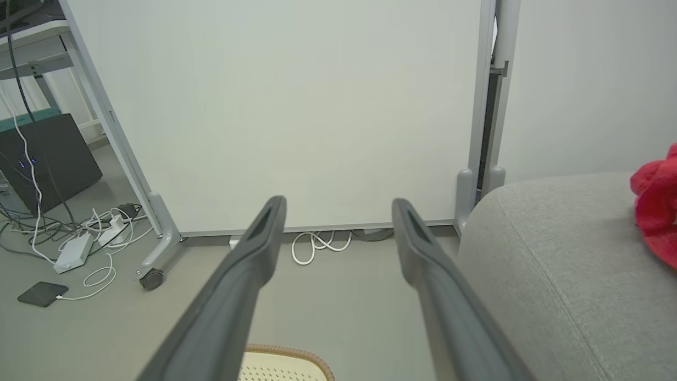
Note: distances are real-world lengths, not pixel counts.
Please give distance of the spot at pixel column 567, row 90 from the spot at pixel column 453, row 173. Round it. Roughly 31 cm.
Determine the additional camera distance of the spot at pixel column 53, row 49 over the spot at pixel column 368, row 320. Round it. Roughly 20 cm.
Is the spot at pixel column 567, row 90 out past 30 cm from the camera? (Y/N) Y.
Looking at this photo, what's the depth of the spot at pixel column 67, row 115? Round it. Roughly 168 cm.
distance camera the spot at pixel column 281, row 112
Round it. Roughly 70 cm.
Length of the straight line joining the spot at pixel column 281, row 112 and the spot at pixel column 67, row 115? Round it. Roughly 192 cm.
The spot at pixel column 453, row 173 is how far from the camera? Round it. Roughly 73 cm.
